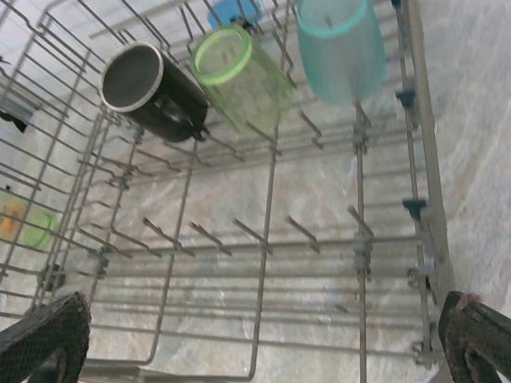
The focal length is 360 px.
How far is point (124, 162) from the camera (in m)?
0.538
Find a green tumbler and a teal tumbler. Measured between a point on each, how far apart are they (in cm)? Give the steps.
Green tumbler: pixel (238, 72), depth ≈ 32.2 cm
Teal tumbler: pixel (340, 35), depth ≈ 26.8 cm
Difference across the image ≈ 7.9 cm
Depth difference = 32.2 - 26.8 = 5.4 cm
Distance = √(difference across the image² + depth difference²) = √(7.9² + 5.4²) = 9.6 cm
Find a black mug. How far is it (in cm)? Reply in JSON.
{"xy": [155, 92], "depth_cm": 36.2}
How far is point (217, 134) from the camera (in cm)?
47.2
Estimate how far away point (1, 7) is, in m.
0.594
